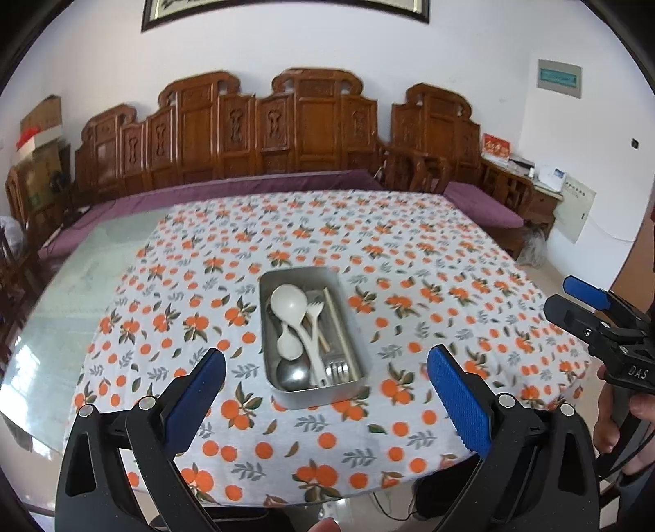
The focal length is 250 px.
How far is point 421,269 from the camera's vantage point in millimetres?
511

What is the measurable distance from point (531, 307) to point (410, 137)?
132.6 cm

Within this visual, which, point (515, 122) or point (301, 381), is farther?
point (515, 122)

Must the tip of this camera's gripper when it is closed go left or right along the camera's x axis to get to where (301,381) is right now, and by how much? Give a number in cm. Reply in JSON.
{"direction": "left", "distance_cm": 3.2}

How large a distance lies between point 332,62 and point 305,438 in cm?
167.1

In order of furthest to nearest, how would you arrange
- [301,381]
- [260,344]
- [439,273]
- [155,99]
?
[155,99]
[439,273]
[260,344]
[301,381]

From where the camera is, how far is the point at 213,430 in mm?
243

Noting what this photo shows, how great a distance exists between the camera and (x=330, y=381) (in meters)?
0.301

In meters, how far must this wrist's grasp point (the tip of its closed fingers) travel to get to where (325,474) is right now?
0.201

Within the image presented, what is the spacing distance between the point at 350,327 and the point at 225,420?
0.691 feet

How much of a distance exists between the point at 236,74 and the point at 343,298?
1484 mm

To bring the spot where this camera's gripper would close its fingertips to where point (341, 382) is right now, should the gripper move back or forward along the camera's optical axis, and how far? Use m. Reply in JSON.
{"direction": "forward", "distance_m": 0.174}

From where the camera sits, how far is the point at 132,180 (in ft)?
3.778

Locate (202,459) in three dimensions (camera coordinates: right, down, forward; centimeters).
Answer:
(-14.5, 21.2, 21.1)

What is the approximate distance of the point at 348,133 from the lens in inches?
50.63

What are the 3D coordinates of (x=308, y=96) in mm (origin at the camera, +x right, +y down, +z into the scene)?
(-104, -1035, 1157)

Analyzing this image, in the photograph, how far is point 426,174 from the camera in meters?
1.047

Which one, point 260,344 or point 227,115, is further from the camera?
point 227,115

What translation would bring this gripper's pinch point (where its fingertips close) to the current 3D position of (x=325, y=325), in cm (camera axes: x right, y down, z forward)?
(-0.2, 3.8, 25.3)

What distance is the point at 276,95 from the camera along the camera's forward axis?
1129mm

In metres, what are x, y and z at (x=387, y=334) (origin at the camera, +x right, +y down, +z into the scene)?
(0.094, 0.087, 0.377)

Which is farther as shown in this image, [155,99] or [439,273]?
[155,99]

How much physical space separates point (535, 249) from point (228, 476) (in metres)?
2.121

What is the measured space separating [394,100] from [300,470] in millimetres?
1739

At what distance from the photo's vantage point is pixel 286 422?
26.4 cm

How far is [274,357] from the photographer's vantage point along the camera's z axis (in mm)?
331

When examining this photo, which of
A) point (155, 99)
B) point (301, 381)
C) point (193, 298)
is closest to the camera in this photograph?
point (301, 381)
